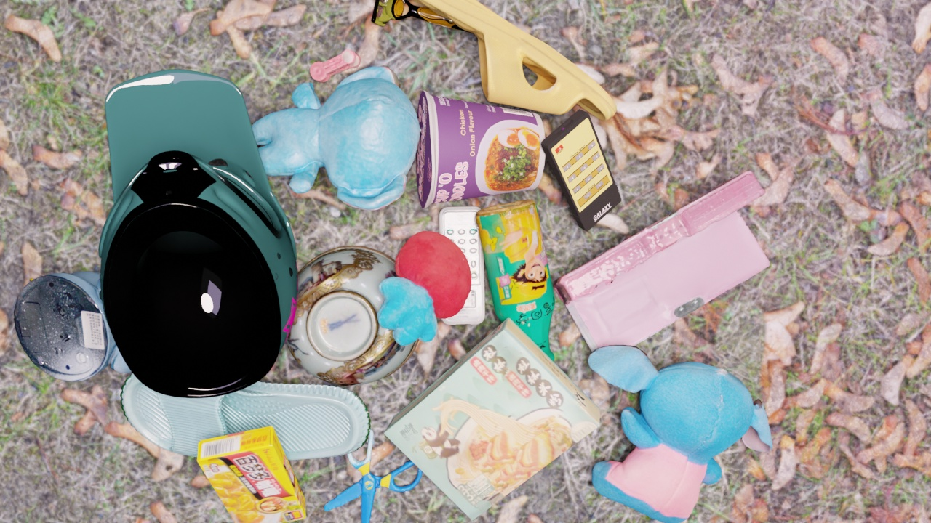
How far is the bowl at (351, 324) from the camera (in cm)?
71.9
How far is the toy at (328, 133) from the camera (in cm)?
70.0
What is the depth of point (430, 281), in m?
0.665
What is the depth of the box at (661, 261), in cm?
72.4
